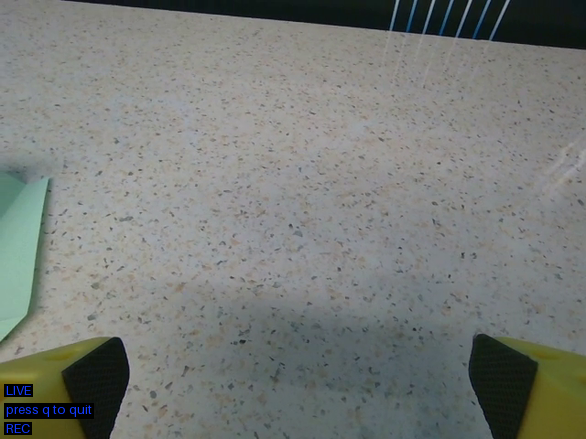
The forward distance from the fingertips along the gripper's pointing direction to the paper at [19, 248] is 100 millimeters.
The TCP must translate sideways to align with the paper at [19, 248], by 153 millimeters to the left.
